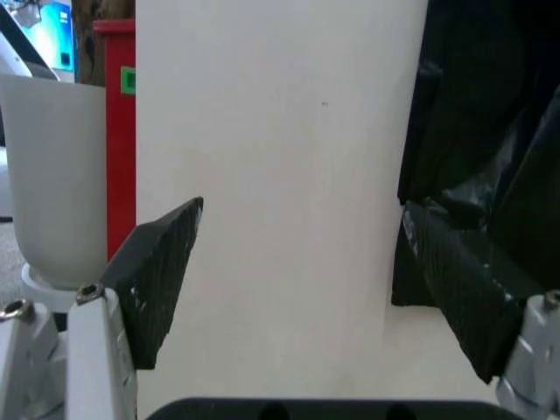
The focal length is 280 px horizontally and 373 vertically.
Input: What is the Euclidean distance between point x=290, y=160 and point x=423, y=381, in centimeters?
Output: about 30.3 cm
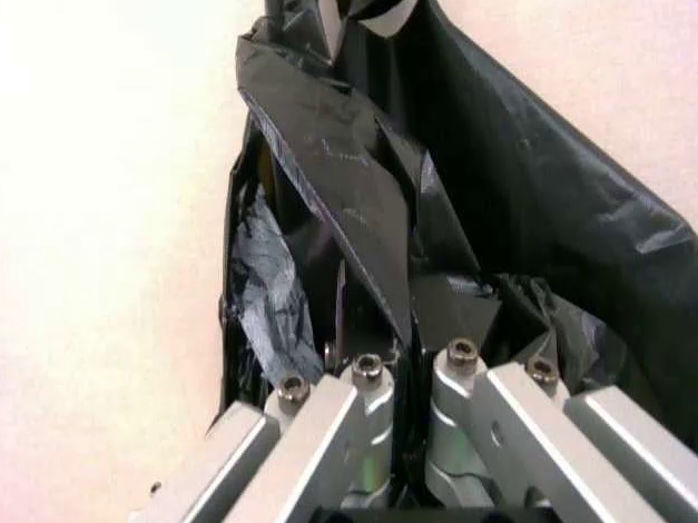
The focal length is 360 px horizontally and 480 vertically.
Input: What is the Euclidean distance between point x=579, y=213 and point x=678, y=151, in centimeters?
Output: about 8.7 cm
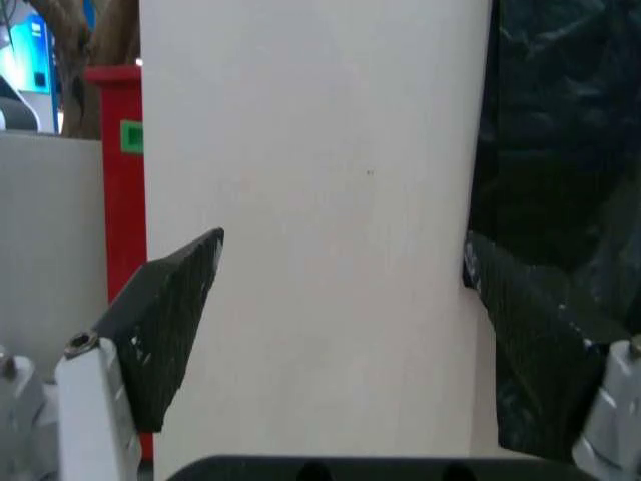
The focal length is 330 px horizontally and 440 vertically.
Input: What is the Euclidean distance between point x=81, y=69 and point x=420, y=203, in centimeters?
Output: about 75.0 cm
